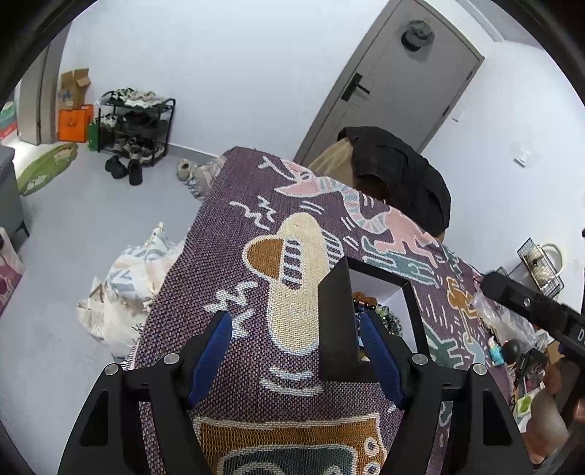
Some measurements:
Work out how far the surface at (182,224) is from the camera's viewpoint. (Unit: centimeters) Round it. Tell me briefly.
Looks like 117 centimetres.

Can you tell how far the box at (338,322) is from the camera in centimeters? Round it. Tell me briefly.
Its depth is about 20 centimetres.

how far away is the box at (338,322) from the surface at (182,224)
(Unit: centimeters) Round it. Tell me briefly.
Roughly 121 centimetres in a straight line.

How far is the surface at (419,326) from where the picture was taken in centimeters? Round it. Tell me briefly.
22 centimetres.

What's the camera's distance to the surface at (192,73) in centimeters? Round it. Tell me briefly.
Close to 107 centimetres.

